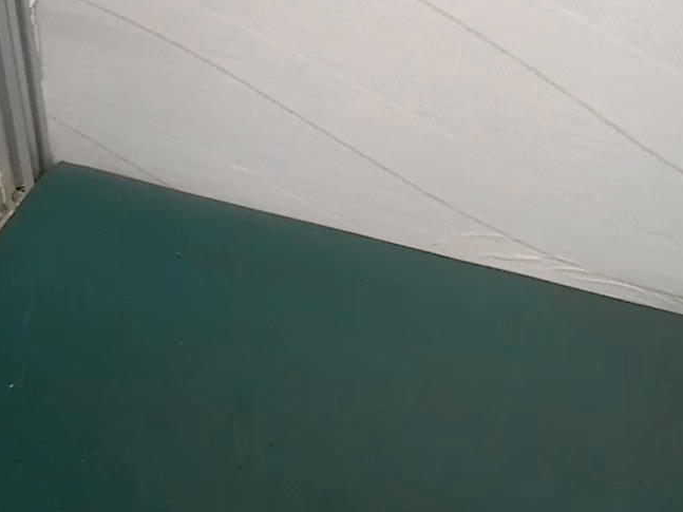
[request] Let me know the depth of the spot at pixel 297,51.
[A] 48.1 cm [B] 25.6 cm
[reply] [A] 48.1 cm
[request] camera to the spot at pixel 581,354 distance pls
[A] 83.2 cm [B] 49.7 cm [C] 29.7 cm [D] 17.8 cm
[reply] [B] 49.7 cm
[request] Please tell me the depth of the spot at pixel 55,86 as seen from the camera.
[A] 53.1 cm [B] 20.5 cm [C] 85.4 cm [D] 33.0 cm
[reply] [A] 53.1 cm
